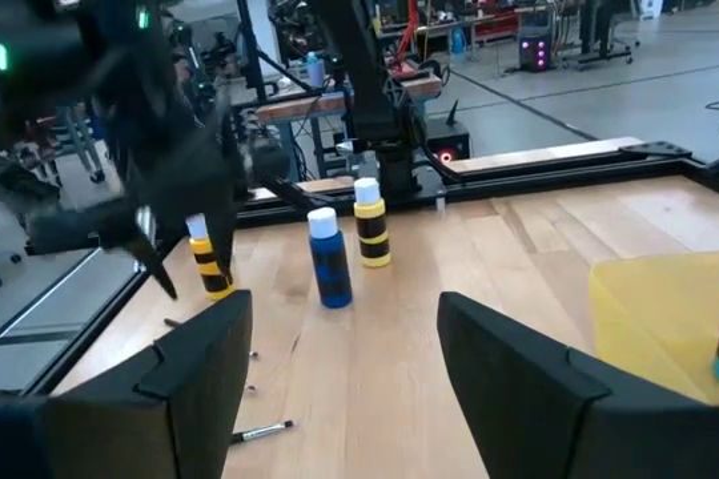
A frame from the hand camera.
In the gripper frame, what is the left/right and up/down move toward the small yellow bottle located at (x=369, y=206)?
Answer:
right: 53 mm; down: 80 mm
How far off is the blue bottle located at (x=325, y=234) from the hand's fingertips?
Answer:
301 mm
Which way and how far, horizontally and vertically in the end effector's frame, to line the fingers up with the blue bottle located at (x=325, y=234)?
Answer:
right: 4 mm; down: 87 mm
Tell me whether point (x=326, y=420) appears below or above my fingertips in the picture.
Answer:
below
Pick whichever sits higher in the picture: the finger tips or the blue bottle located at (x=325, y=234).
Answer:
the blue bottle located at (x=325, y=234)
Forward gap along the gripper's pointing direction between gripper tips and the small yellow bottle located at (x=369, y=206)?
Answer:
355 mm
